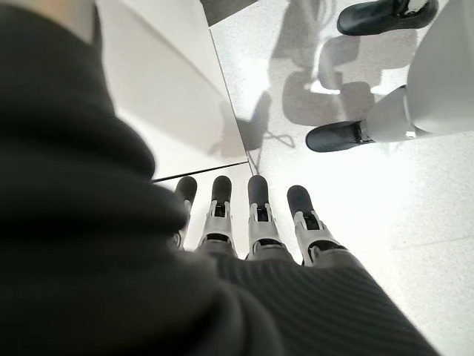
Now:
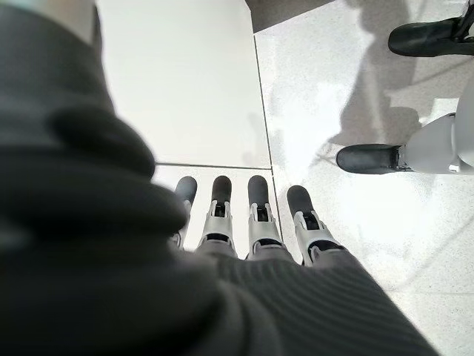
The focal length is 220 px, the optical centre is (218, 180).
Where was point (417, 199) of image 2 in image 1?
[381, 167]
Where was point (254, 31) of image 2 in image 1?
[209, 24]
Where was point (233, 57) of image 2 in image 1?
[194, 55]
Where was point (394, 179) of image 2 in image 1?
[359, 151]
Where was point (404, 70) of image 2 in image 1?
[355, 49]
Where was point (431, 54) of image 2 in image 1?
[377, 31]
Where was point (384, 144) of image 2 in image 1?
[346, 122]
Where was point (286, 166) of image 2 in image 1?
[260, 155]
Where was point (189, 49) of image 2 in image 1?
[152, 54]
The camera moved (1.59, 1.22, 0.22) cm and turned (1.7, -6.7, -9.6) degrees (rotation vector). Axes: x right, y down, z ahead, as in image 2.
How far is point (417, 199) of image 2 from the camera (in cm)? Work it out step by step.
Match in image 1: (381, 167)
Lens distortion: small
Corrected for the turn = (381, 167) rotated by (-1.7, 6.7, 9.6) degrees = (424, 205)
Parallax in x = 424 - 417 = 7 px, too small to triangulate
Estimated depth ≈ 46.3 cm
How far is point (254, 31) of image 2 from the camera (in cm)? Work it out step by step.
Match in image 1: (209, 24)
Lens distortion: small
Corrected for the turn = (209, 24) rotated by (-1.7, 6.7, 9.6) degrees = (260, 35)
Parallax in x = 260 - 254 = 6 px, too small to triangulate
Estimated depth ≈ 62.6 cm
